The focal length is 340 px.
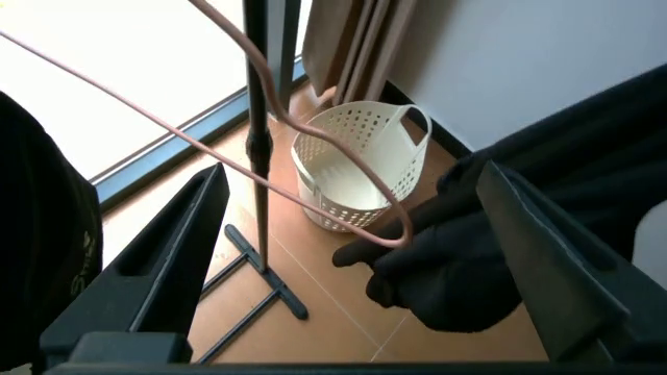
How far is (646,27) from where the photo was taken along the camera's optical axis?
85.6 cm

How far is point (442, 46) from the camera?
49.76 inches

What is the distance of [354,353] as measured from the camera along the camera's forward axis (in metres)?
1.08

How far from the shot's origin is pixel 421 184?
1.42 meters

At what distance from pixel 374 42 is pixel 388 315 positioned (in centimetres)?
92.0

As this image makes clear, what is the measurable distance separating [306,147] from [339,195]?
0.23 meters

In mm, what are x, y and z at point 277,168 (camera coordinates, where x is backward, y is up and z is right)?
(-1285, 76, -197)

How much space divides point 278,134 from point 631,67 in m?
1.13

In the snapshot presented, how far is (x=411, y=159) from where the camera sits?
121.8 cm

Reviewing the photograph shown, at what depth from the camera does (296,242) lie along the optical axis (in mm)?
1186

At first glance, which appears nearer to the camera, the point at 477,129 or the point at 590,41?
the point at 590,41

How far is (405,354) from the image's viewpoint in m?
1.10

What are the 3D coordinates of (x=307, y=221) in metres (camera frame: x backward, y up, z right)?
(-1.227, -0.120, -0.079)

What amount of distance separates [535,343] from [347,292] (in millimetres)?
715

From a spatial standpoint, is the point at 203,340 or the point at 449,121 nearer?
the point at 203,340

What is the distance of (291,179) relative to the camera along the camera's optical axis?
1.28 m

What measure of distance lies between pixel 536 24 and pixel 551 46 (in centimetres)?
8.2

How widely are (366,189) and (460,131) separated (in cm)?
48.7

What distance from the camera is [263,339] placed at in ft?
3.42

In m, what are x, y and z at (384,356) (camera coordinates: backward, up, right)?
(-1.090, -0.549, 0.177)
